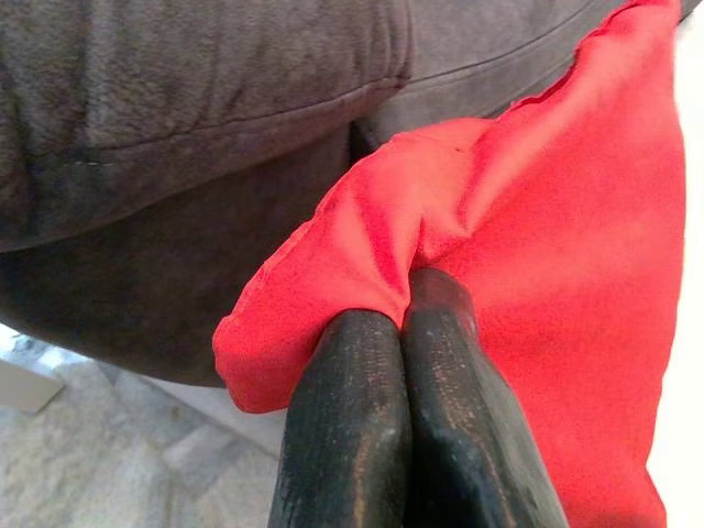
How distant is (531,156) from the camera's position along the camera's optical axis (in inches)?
4.63

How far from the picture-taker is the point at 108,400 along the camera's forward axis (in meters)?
0.618

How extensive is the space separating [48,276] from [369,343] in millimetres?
203

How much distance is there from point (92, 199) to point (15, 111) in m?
0.035

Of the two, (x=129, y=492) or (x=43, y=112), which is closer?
(x=43, y=112)

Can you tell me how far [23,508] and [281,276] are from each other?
68.5 cm

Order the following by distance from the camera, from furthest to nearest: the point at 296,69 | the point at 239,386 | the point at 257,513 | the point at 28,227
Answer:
the point at 257,513 → the point at 296,69 → the point at 28,227 → the point at 239,386

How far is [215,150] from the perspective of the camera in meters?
0.162

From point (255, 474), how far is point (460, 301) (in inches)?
22.80

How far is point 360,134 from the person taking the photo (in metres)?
0.294

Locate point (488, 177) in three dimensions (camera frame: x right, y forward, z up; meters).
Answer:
(0.033, 0.110, 0.022)

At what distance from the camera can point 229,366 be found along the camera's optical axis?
87 mm

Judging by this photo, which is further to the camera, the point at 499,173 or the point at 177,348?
the point at 177,348

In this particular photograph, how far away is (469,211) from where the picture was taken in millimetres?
101

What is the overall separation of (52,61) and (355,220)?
9.4 centimetres

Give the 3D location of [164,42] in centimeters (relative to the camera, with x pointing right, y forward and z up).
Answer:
(-5.6, 13.1, 6.6)

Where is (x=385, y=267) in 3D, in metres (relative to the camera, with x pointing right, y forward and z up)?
(0.005, 0.079, -0.001)

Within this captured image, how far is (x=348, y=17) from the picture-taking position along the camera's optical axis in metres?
0.179

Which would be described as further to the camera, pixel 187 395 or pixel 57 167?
pixel 187 395

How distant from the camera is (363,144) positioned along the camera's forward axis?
0.977ft

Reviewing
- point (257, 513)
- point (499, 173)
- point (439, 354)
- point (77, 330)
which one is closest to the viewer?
point (439, 354)

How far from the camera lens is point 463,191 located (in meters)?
0.107

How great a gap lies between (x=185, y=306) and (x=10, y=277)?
96mm
